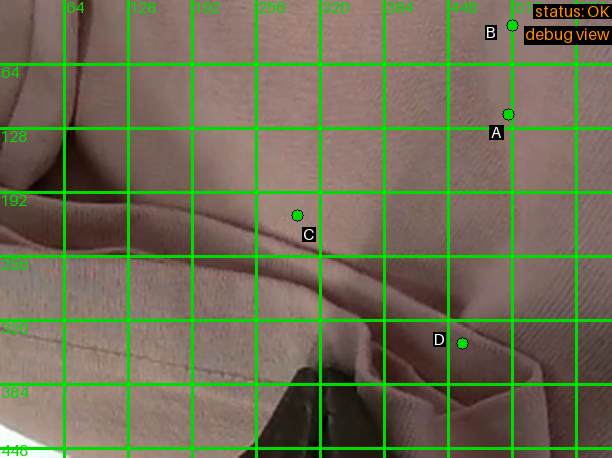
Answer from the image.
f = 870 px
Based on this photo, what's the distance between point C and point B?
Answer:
4.8 centimetres
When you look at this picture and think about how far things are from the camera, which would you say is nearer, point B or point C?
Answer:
point B
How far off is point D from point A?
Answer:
3.7 centimetres
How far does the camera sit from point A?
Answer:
12.9 centimetres
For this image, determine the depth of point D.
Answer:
13.7 centimetres
